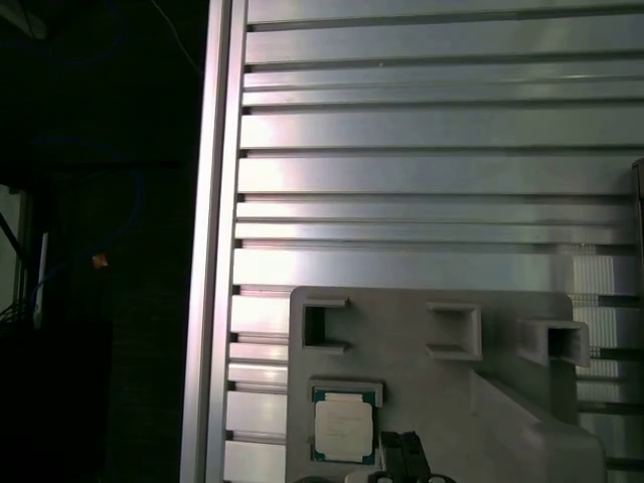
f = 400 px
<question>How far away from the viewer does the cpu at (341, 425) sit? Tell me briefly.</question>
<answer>About 0.296 m from the camera.</answer>
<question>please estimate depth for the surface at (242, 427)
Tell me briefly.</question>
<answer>About 0.326 m from the camera.</answer>
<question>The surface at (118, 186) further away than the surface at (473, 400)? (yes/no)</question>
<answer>Yes.</answer>
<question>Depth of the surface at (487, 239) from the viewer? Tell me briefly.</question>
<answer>Roughly 0.316 m from the viewpoint.</answer>
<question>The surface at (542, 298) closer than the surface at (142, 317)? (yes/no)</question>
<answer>Yes.</answer>
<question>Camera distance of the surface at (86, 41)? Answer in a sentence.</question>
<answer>It's 1.328 m away.</answer>
